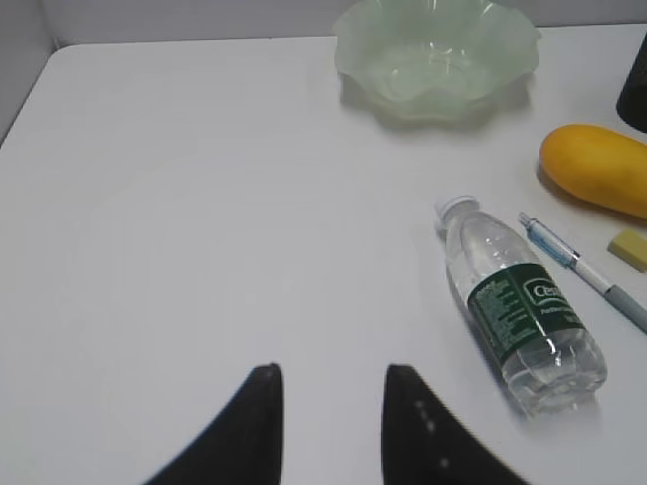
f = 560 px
Report the longest visible dimension of the bottle near (x=550, y=358). (Unit: m) -> 0.165
Judging by the image, how wide do you think the bottle near (x=550, y=358) is, in m? -> 0.056
Estimate, in the real 3D scene, the distance from the yellow mango near (x=600, y=165) to the small yellow eraser block near (x=631, y=247). (Unit: m) -> 0.069
